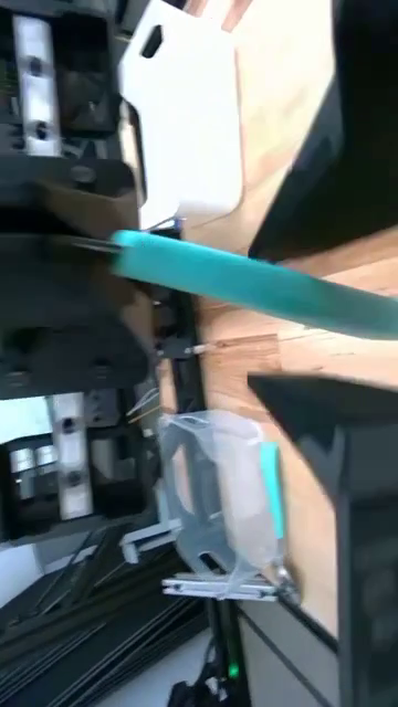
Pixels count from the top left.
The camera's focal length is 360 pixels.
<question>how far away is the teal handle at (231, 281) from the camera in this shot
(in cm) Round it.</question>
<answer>7</answer>
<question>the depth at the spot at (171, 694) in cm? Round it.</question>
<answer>54</answer>
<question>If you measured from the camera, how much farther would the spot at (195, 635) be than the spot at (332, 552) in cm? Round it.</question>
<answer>210</answer>
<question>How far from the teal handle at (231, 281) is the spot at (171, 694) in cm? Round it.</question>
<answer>71</answer>
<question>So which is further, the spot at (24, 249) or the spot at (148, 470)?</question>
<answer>spot at (148, 470)</answer>
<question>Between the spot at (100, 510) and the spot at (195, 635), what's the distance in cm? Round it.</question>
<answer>301</answer>
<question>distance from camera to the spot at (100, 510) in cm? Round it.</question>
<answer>14</answer>
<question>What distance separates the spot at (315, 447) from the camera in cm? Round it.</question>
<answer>6</answer>
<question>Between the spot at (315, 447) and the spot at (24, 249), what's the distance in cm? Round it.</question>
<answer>6</answer>
